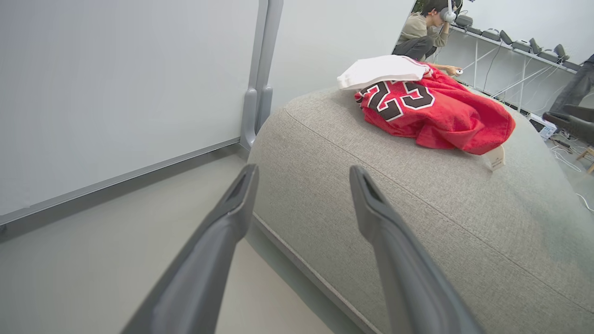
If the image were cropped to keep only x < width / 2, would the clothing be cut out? yes
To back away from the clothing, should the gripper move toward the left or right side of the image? left
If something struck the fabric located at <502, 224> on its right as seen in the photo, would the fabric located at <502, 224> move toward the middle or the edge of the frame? the middle
